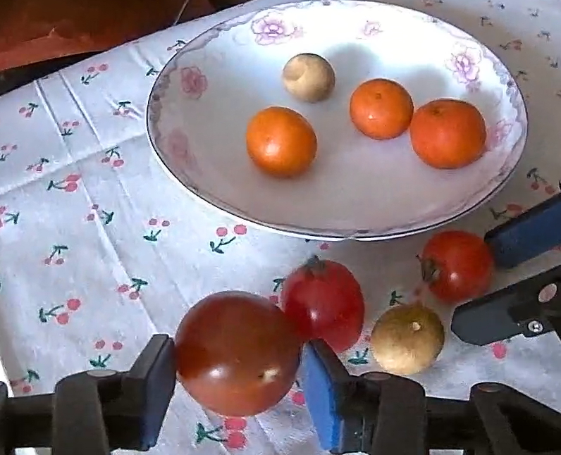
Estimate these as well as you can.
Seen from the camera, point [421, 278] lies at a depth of 214 millimetres.
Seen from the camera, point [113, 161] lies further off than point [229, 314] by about 120 millimetres.
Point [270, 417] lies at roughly 177 millimetres from the camera.
